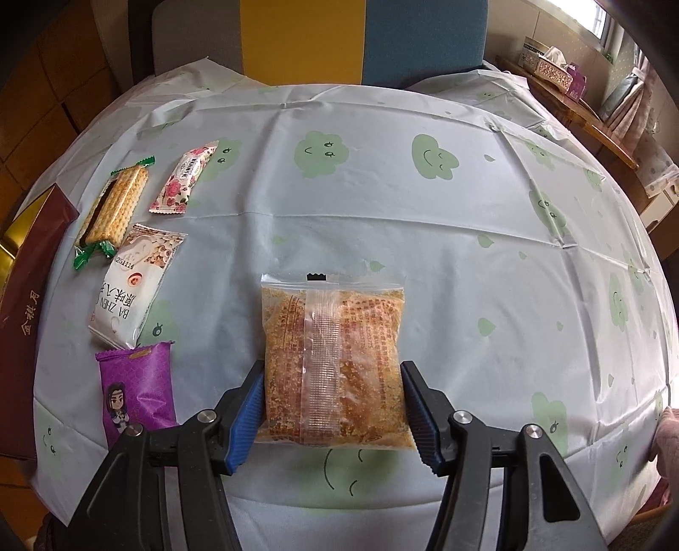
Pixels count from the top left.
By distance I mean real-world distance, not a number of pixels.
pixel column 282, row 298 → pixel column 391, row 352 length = 5.6 centimetres.
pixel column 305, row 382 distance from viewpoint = 9.8 centimetres.
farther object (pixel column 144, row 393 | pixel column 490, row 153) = Pixel column 490, row 153.
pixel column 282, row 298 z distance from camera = 12.1 centimetres.
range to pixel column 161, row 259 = 13.6 centimetres.
